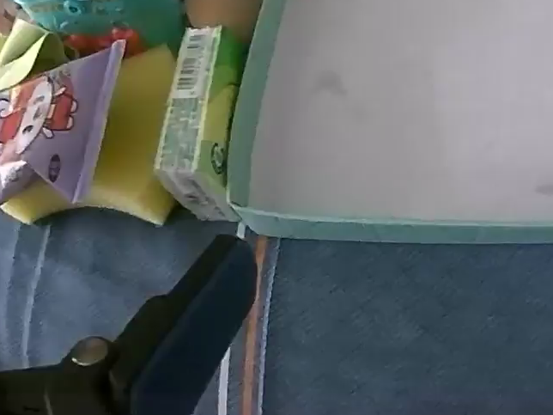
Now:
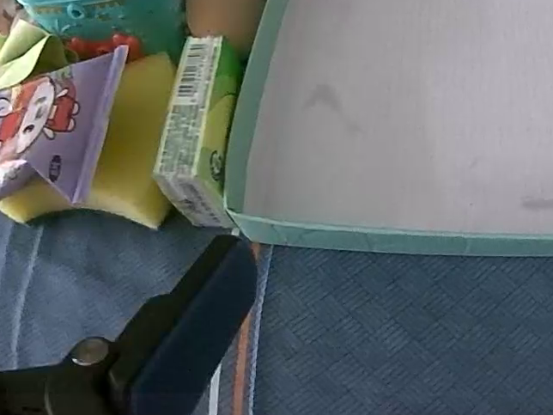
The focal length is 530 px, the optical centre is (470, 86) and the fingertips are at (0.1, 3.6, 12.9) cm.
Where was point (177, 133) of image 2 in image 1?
[177, 127]
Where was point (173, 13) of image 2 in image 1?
[173, 4]
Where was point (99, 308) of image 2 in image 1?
[106, 307]
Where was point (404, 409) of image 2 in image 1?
[416, 404]
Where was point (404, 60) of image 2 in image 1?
[412, 43]
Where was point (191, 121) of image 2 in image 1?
[191, 114]
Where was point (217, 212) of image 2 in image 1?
[221, 206]
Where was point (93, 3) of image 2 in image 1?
out of view
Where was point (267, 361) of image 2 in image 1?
[276, 357]
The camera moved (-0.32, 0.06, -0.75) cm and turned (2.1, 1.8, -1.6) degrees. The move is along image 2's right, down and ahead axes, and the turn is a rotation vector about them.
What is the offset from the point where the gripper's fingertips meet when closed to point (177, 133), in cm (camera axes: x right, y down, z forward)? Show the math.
Match in image 1: (177, 127)
Lens distortion: noticeable, but triangulation still works here
Corrected for the turn = (177, 127) rotated by (-2.1, -1.8, 1.6) degrees = (153, 139)
Shift in x = 153 − 177 = -24 px
Pixels from centre = 153 − 470 = -317 px
Depth = (focal length × move right − pixels from centre × move ahead) / shift = (530 × (-0.32) − (-317) × (-0.75)) / (-24) = (-169.6 − 237.75) / (-24) = -407.35 / (-24) = 17.0 cm
Right of the camera ≈ -10.6 cm
Down from the camera ≈ 1.7 cm
From the fingertips = (right, down, depth) − fingertips = (-10.6, 1.7, 17.0) − (0.1, 3.6, 12.9) = (-10.7, -1.9, 4.1) cm
Between the fingers? no
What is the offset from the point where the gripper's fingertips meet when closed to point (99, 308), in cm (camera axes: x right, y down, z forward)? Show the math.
Match in image 1: (106, 307)
Lens distortion: noticeable, but triangulation still works here
Corrected for the turn = (106, 307) rotated by (-2.1, -1.8, 1.6) degrees = (68, 325)
Shift in x = 68 − 99 = -31 px
Pixels from centre = 68 − 470 = -402 px
Depth = (focal length × move right − pixels from centre × move ahead) / shift = (530 × (-0.32) − (-402) × (-0.75)) / (-31) = (-169.6 − 301.5) / (-31) = -471.1 / (-31) = 15.2 cm
Right of the camera ≈ -14.2 cm
Down from the camera ≈ 8.5 cm
From the fingertips = (right, down, depth) − fingertips = (-14.2, 8.5, 15.2) − (0.1, 3.6, 12.9) = (-14.3, 4.9, 2.3) cm
Between the fingers? no
